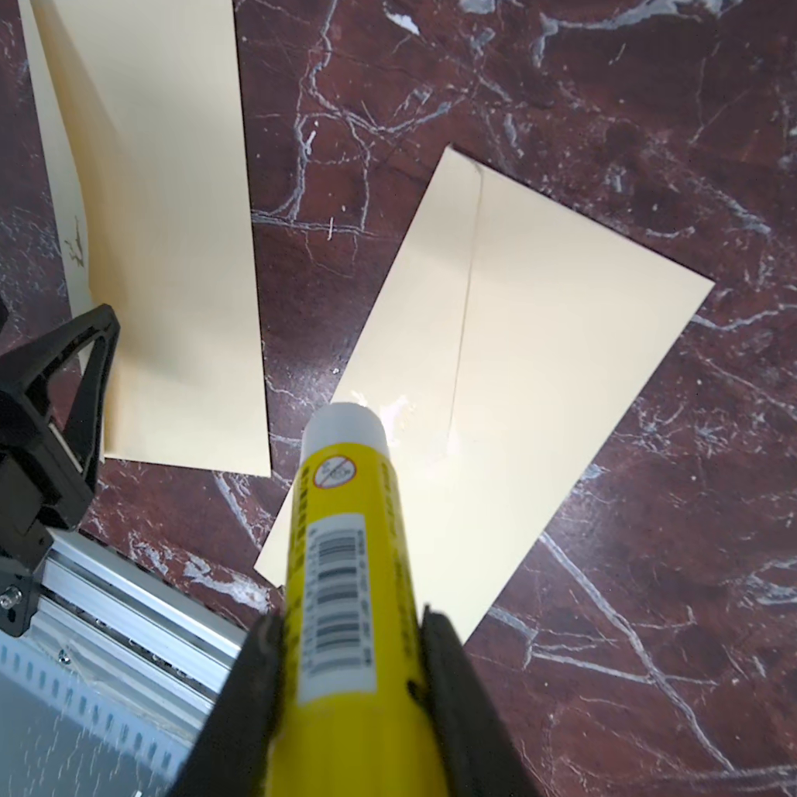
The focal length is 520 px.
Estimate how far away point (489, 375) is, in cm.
22.3
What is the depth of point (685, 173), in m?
0.187
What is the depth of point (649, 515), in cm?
22.0
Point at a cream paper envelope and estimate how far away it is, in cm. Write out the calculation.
Position in the image: (527, 321)
Edge pixels: (358, 342), (590, 461)
Span in the image = sqrt((590 - 358)^2 + (461 - 342)^2) = 261 px
Real span: about 11.0 cm
Distance = focal length * real span / span in the image = 520 * 11.0 / 261 = 21.9 cm
